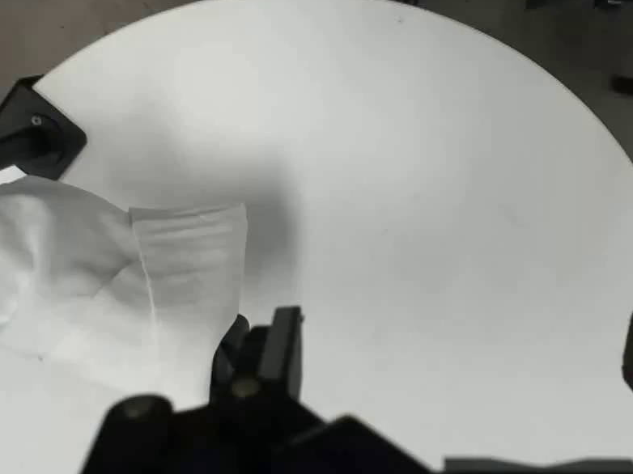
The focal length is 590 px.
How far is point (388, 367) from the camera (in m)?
0.691
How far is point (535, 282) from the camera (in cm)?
65.7
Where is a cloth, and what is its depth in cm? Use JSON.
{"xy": [95, 286], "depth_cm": 41.7}
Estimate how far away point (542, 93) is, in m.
0.599
